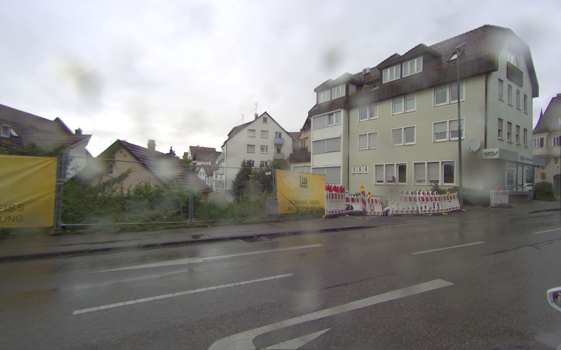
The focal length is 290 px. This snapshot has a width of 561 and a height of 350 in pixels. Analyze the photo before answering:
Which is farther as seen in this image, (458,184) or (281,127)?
(281,127)

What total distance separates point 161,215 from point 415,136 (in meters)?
21.6

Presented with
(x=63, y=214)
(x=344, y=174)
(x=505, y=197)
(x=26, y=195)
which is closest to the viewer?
(x=26, y=195)

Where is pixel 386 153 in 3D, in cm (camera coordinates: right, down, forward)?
(951, -211, 2643)

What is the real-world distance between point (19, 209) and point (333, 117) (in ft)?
90.8

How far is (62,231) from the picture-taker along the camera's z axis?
26.3ft

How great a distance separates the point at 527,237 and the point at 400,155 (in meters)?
18.0

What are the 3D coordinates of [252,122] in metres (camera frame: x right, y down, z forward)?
(-5.43, -9.70, 52.66)

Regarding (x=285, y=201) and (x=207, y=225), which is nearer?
(x=207, y=225)

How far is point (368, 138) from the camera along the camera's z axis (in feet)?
92.3

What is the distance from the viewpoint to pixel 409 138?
2958 cm

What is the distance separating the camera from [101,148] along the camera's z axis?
15811 millimetres

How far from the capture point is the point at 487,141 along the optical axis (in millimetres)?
20014

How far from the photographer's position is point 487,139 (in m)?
20.0

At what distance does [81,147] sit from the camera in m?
27.8

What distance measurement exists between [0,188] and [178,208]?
14.6ft

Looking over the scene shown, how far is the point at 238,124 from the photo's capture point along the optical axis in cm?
5385

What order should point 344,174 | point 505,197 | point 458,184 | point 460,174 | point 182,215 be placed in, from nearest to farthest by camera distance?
point 182,215
point 458,184
point 505,197
point 460,174
point 344,174

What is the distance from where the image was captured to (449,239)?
21986 millimetres

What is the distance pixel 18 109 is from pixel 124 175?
2424 cm

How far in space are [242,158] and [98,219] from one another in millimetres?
43817

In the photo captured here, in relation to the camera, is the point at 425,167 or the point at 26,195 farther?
the point at 425,167

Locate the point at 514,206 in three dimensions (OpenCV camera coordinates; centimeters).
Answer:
(1403, 174, 1738)
